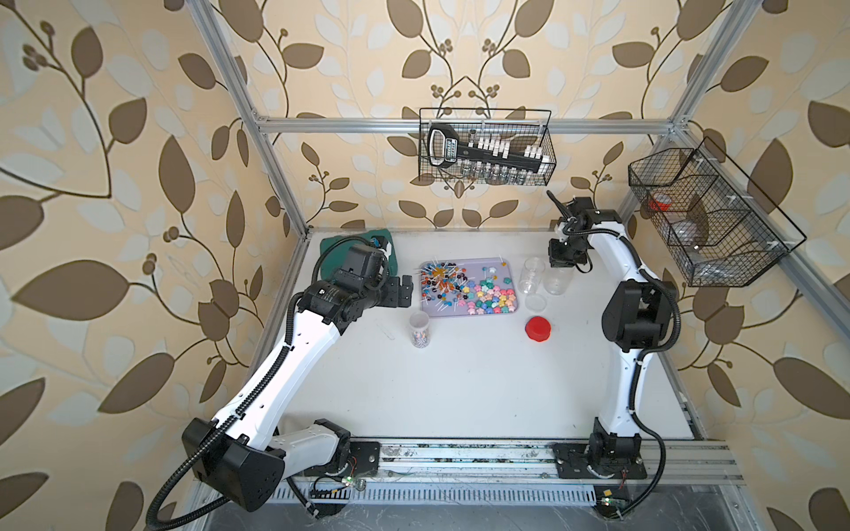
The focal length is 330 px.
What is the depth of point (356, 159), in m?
1.037
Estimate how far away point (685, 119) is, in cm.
89.5
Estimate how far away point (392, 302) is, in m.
0.671
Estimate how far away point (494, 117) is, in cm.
93.0
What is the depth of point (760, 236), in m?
0.660
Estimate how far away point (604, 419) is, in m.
0.667
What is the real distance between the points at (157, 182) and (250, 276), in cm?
37.5
